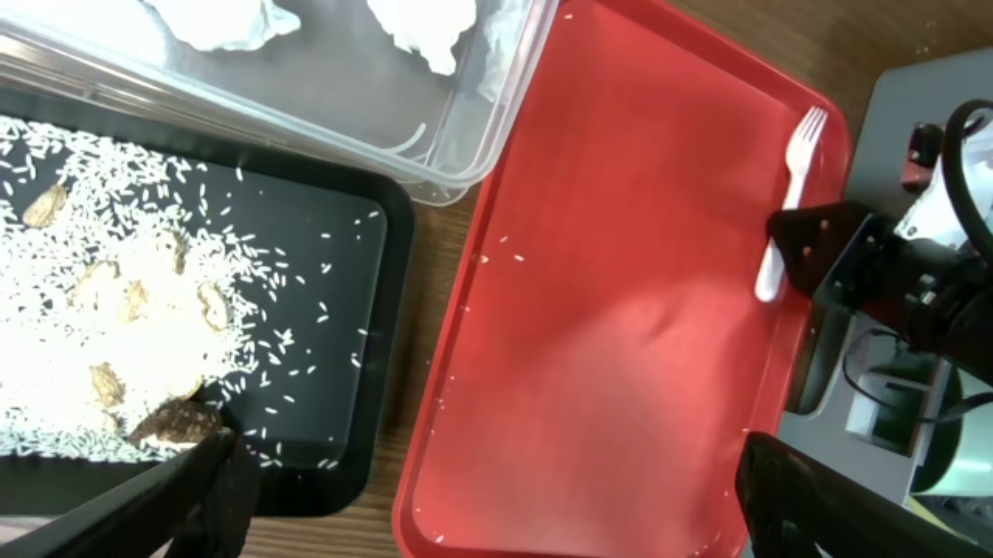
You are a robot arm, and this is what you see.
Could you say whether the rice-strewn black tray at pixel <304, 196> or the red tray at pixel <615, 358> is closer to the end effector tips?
the rice-strewn black tray
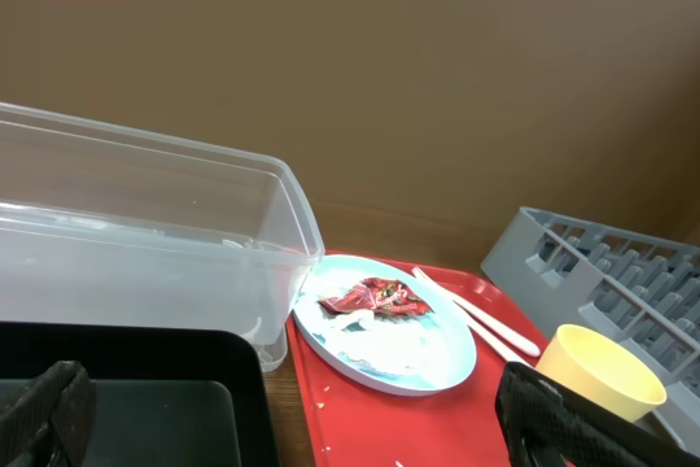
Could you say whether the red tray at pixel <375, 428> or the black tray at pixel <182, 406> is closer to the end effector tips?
the black tray
